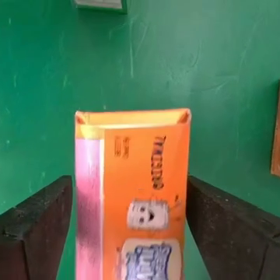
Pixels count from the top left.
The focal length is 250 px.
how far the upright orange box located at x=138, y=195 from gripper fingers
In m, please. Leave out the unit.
0.023
